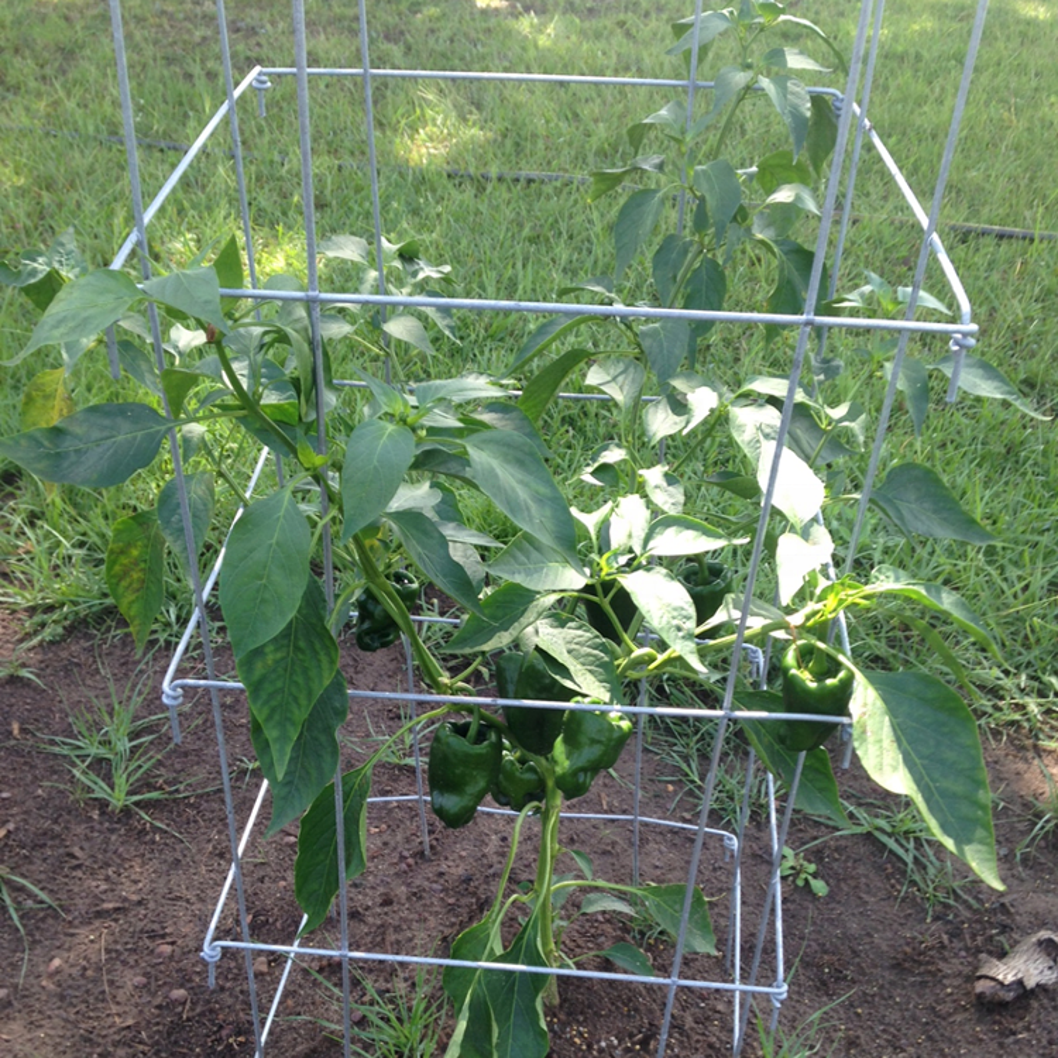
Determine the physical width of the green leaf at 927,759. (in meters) 0.076 m.
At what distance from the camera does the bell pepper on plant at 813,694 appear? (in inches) 53.1 in.
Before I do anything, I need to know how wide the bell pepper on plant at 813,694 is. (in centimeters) 5.1 cm.
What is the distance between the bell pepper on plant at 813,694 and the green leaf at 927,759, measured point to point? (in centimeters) 9.8 cm.
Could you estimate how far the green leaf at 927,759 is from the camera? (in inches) 51.3 in.
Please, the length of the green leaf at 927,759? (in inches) 7.1 in.
